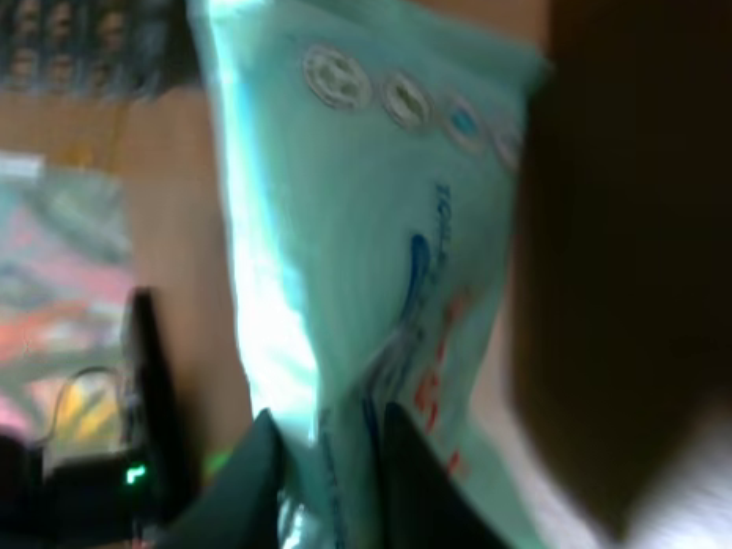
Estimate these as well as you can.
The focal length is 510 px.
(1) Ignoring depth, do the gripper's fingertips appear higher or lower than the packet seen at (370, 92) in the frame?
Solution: lower
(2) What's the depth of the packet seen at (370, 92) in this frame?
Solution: 9.9cm
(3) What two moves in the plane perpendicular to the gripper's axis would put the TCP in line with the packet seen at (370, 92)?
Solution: 0.8cm to the right, 6.0cm up
